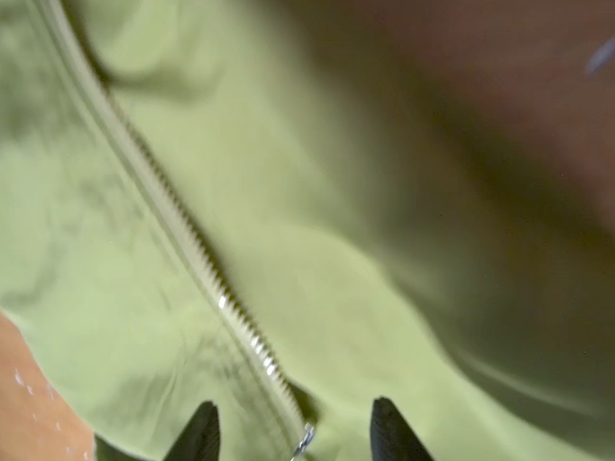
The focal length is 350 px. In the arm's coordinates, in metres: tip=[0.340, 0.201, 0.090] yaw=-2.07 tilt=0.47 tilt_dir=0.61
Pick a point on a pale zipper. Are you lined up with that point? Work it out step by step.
Pale zipper: pixel (127, 140)
Going straight down, the gripper lands at: (342, 318)
Offset right in the picture: about -0.086 m
Offset up in the picture: about 0.064 m
Picture right, in the arm's axes = (cos(yaw), sin(yaw)) = (cos(-2.07), sin(-2.07)) = (-0.479, -0.878)
Picture up, in the arm's axes = (-sin(yaw), cos(yaw)) = (0.878, -0.479)
Move = offset right * picture right + offset up * picture up = -0.086 * (-0.479, -0.878) + 0.064 * (0.878, -0.479) = (0.097, 0.045) m
Goal = tip + move = (0.340, 0.201) + (0.097, 0.045) = (0.437, 0.246) m
Length of the move = sqrt(0.097^2 + 0.045^2) = 0.107 m
Lined up (within 0.02 m)? 0.107 >= 0.02, so no
